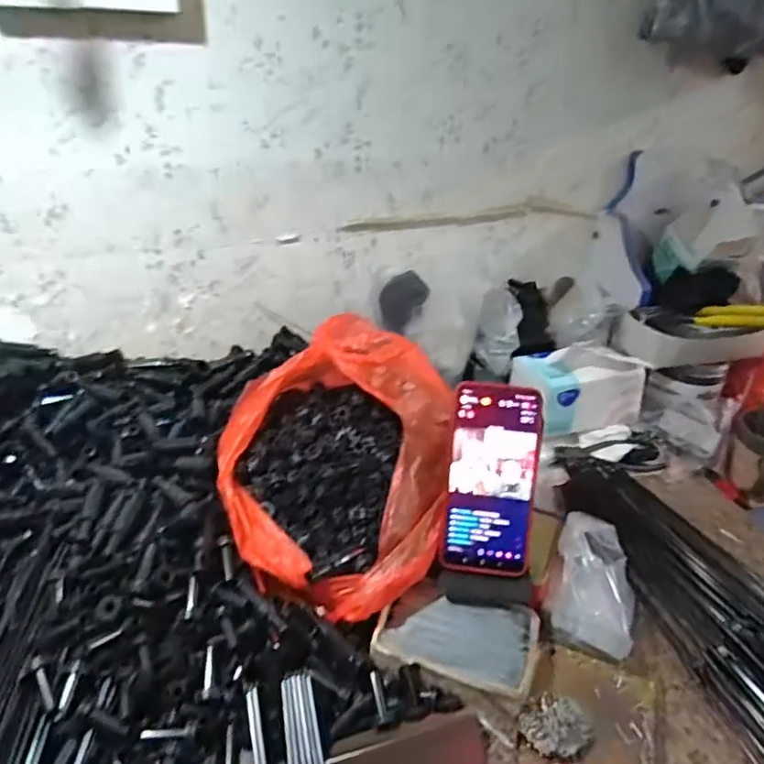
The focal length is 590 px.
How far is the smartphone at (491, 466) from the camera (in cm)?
51.9
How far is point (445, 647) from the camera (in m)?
0.487
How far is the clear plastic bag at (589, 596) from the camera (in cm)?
54.5
